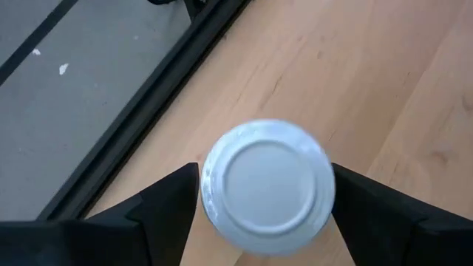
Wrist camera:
Side to side, the width of the white lid is about 4.3 cm.
The estimated distance from the black frame rail at (148, 111) to the white lid at (267, 184) is 13.0 cm.
Out of the black frame rail and the white lid, the one further from the camera is the black frame rail.
